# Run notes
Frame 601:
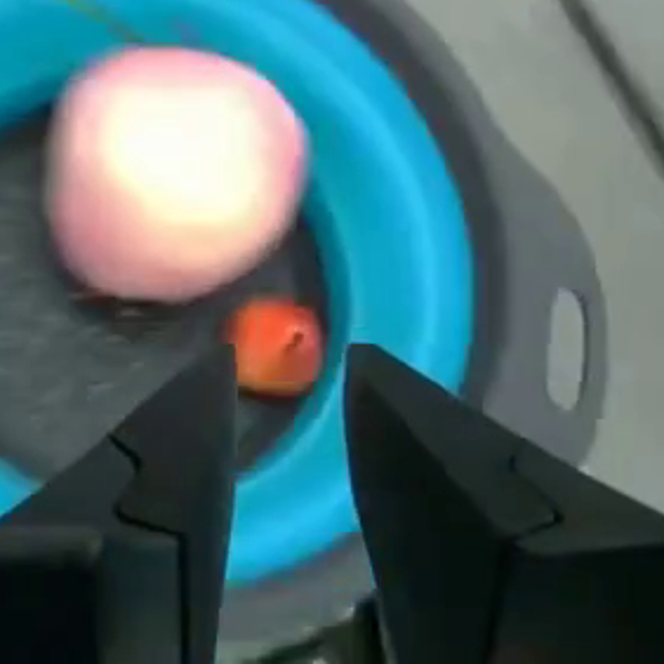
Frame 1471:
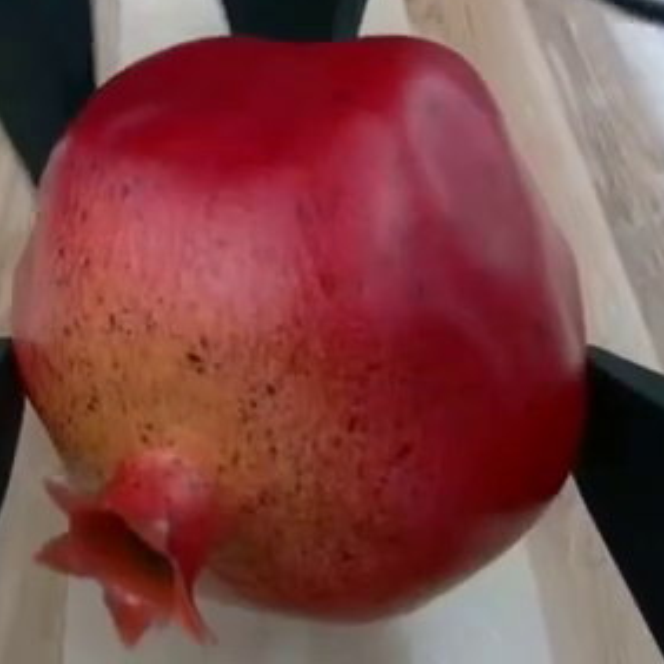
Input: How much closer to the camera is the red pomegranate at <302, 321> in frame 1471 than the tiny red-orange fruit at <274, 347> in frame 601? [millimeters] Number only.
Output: 150
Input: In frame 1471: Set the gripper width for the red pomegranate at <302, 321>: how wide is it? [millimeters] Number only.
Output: 69
